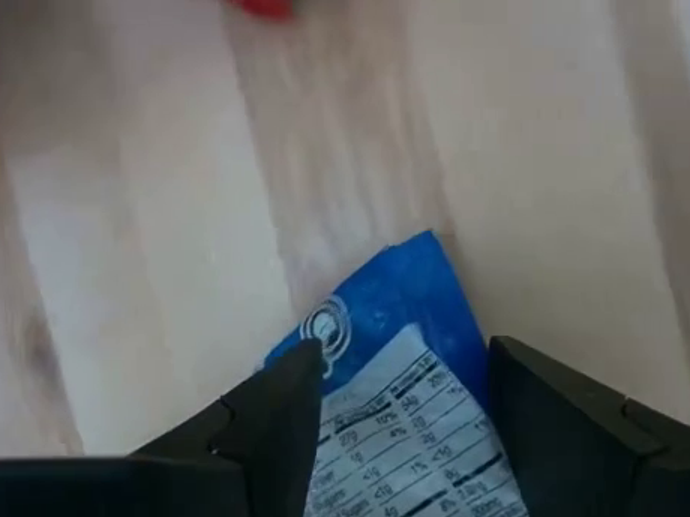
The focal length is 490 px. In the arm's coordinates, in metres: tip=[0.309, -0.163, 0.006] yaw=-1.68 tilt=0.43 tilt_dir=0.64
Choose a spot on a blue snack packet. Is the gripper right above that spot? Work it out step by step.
Blue snack packet: at (402, 405)
Spot straight below the gripper: (412, 358)
Error right in the picture ≈ -0.003 m
Error up in the picture ≈ -0.011 m
Picture right, in the arm's axes = (cos(yaw), sin(yaw)) = (cos(-1.68), sin(-1.68)) = (-0.109, -0.994)
Picture up, in the arm's axes = (-sin(yaw), cos(yaw)) = (0.994, -0.109)
Move = error right * picture right + error up * picture up = -0.003 * (-0.109, -0.994) + (-0.011) * (0.994, -0.109) = (-0.011, 0.004) m
Target = tip + move = (0.309, -0.163) + (-0.011, 0.004) = (0.298, -0.159) m
Length of the move = sqrt((-0.011)^2 + 0.004^2) = 0.012 m
Lined up (within 0.02 m)? 0.012 < 0.02, so yes
